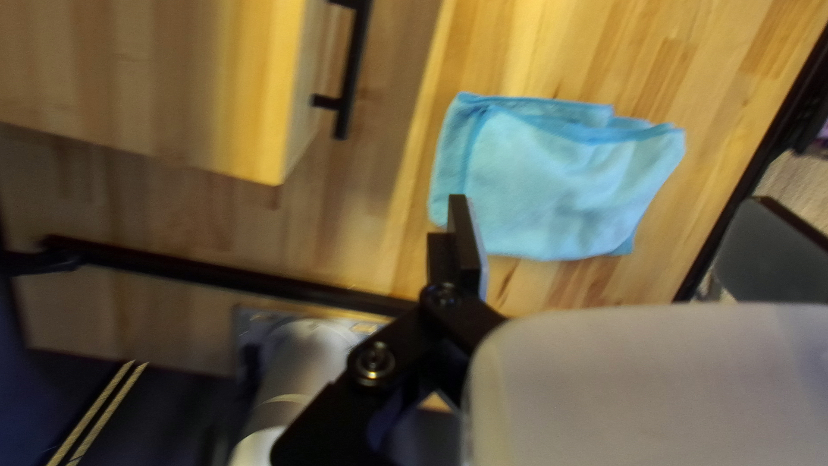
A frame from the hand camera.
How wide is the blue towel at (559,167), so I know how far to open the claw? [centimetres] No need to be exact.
21 cm
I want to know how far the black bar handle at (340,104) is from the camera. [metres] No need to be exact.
0.35 m
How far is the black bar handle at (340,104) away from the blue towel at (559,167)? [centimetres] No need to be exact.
20 cm
